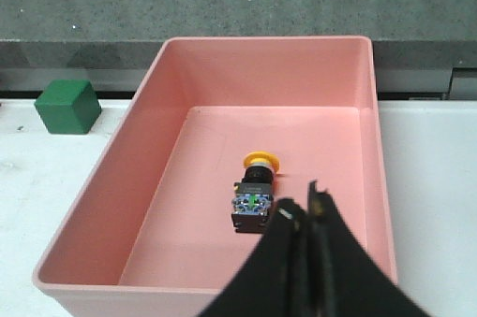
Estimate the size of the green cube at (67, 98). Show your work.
Physical span ≈ 6.6 cm
Edge pixels: (67, 132), (68, 79)
Span in pixels = sqrt((68 - 67)^2 + (132 - 79)^2) = 53 px
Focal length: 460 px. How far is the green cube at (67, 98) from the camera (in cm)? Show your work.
Distance = focal length * physical span / span in pixels = 460 * 6.6 / 53 = 57.3 cm
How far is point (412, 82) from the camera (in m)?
0.59
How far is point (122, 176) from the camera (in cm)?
42.0
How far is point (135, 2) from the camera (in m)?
0.64
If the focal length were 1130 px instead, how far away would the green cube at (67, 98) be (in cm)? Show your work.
Distance = focal length * physical span / span in pixels = 1130 * 6.6 / 53 = 140.7 cm
